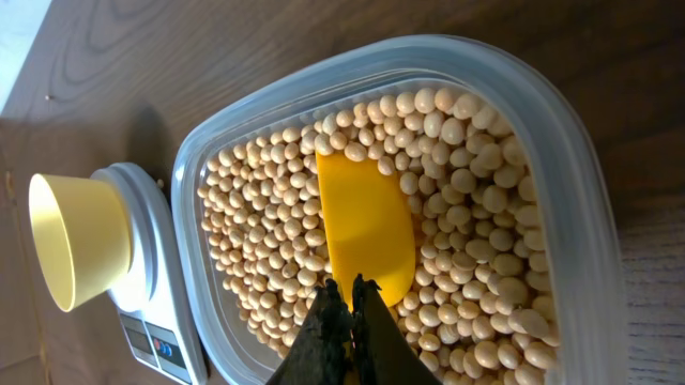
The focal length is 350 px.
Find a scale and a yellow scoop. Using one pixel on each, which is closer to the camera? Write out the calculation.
Scale: pixel (148, 295), depth ≈ 31.4 cm
Yellow scoop: pixel (367, 215), depth ≈ 11.4 cm
Compare the depths: 11.4 < 31.4
Answer: yellow scoop
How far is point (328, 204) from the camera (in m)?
0.116
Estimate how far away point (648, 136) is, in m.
0.110
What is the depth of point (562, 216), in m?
0.067
